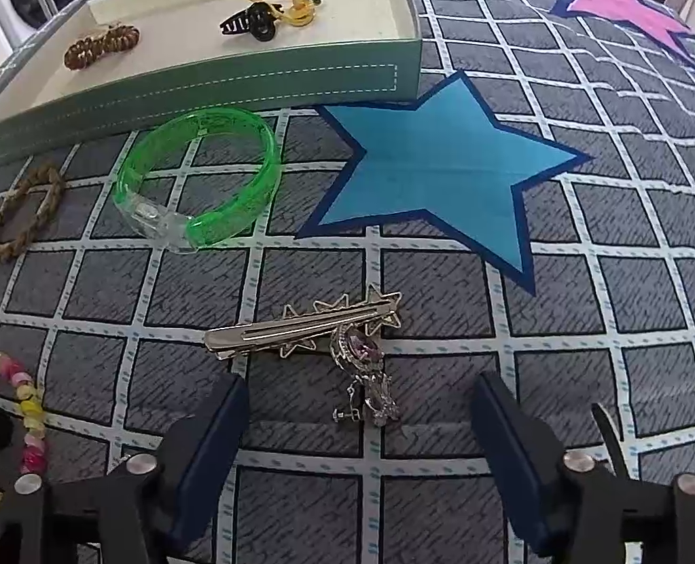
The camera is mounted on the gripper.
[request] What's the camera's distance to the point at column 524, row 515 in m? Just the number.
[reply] 0.070
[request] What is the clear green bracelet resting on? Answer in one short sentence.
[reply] The green bracelet is resting on the dark checked cloth.
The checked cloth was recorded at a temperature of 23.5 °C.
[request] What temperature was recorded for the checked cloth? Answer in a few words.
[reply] 23.5 °C
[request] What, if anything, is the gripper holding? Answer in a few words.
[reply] Nothing, it is open
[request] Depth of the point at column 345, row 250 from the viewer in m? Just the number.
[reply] 0.151
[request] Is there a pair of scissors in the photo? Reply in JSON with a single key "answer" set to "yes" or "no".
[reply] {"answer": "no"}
